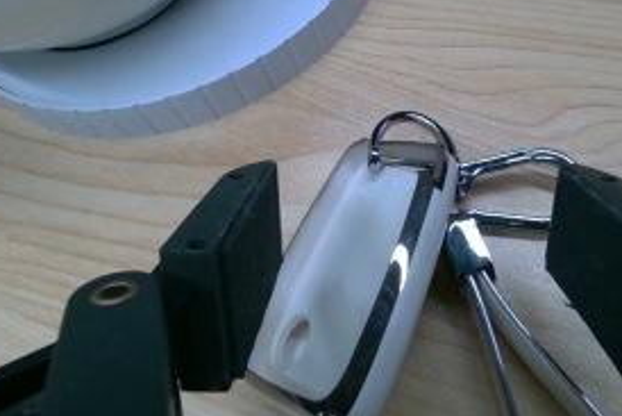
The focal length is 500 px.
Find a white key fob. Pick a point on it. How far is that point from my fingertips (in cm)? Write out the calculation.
Where the fingertips would meet: pixel (415, 210), depth ≈ 11.2 cm
White key fob: pixel (341, 314), depth ≈ 10.8 cm
Ahead = object depth - fingertip depth = 10.8 - 11.2 = -0.4 cm
Right of the fingertips ≈ -1.6 cm
Down from the fingertips ≈ 2.3 cm
Total distance = sqrt(ahead^2 + right^2 + down^2) = sqrt((-0.4)^2 + (-1.6)^2 + 2.3^2) = 2.8 cm
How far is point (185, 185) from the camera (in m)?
0.15
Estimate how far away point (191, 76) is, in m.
0.15
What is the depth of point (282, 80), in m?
0.16
